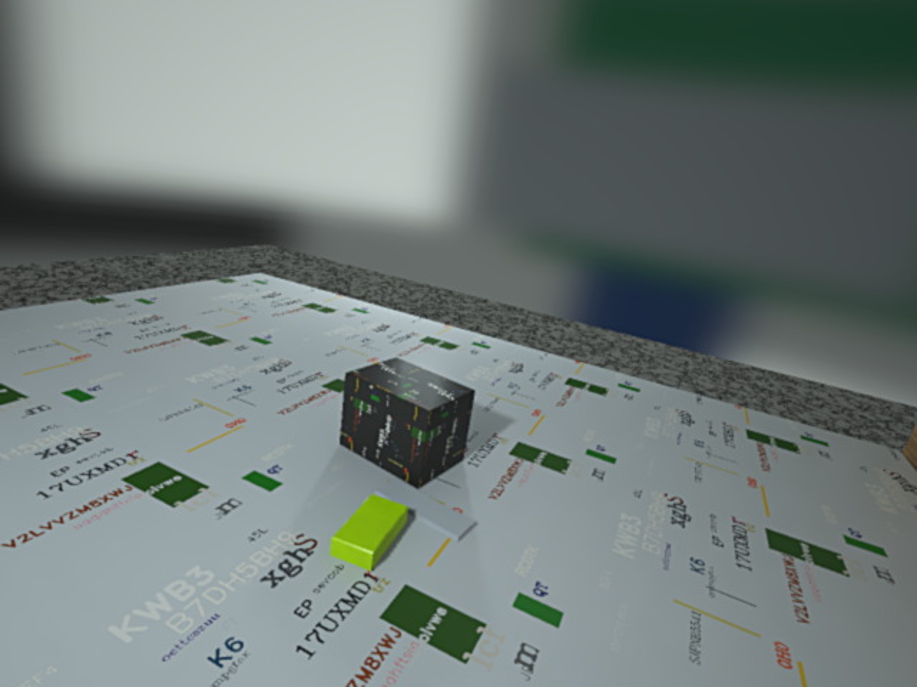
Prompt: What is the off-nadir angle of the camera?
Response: 72°

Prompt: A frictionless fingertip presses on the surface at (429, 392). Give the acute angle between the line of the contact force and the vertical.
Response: 0°

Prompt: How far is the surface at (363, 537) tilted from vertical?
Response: 90°

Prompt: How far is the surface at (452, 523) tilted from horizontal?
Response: 1°

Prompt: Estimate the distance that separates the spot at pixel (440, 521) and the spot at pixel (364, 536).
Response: 6.5cm

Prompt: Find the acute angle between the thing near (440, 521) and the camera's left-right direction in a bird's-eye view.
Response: 33°

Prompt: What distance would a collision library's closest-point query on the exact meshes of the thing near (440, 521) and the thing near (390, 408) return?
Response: 0.7cm

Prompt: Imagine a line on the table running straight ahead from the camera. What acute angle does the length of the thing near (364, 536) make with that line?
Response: 16°

